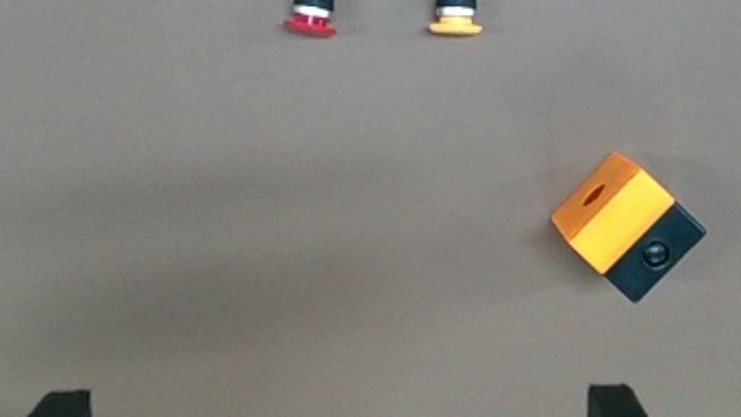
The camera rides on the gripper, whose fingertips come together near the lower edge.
Is the box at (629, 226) leftwards compared to the claw?
Answer:
nope
